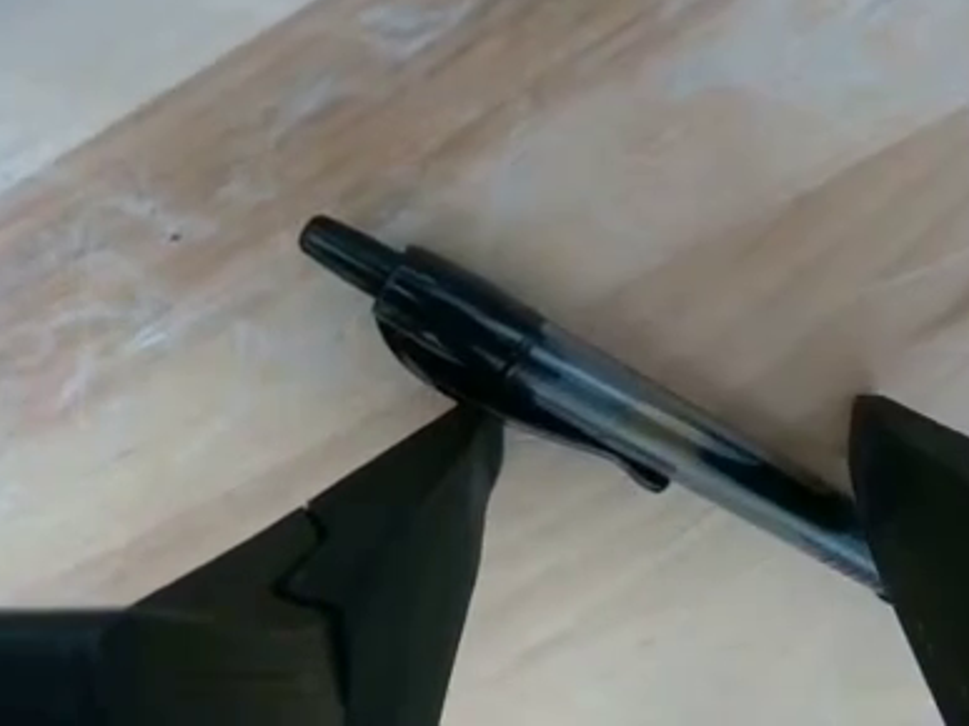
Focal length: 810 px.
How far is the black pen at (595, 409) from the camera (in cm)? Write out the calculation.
Real size ≈ 1.0 cm
Opposite edges: (575, 444), (622, 365)
Size in pixels = sqrt((622 - 575)^2 + (444 - 365)^2) = 92 px
Depth = focal length * real size / size in pixels = 810 * 1.0 / 92 = 8.8 cm
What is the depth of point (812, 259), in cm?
9.0
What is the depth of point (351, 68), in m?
0.082
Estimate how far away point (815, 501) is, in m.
0.095
